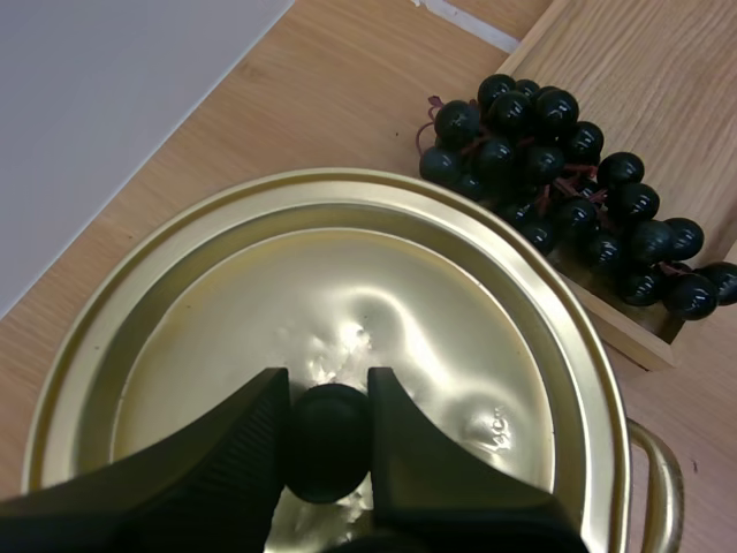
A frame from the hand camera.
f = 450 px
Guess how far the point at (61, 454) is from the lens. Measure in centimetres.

12.8 cm

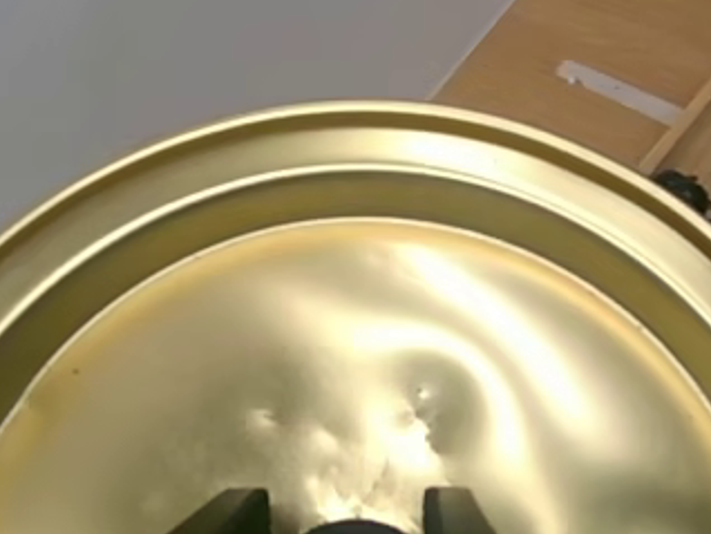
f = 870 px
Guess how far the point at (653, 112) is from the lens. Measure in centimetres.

45.1 cm

